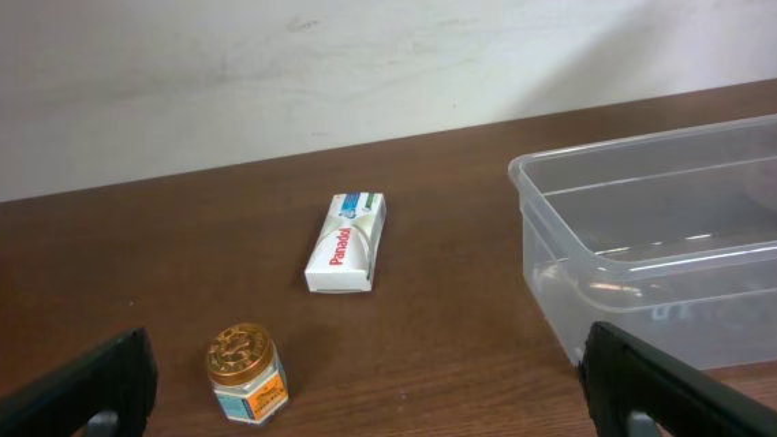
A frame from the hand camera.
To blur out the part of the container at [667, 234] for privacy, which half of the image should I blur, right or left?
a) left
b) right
b) right
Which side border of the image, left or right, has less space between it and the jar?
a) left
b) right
a) left
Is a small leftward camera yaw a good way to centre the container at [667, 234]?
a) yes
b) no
b) no
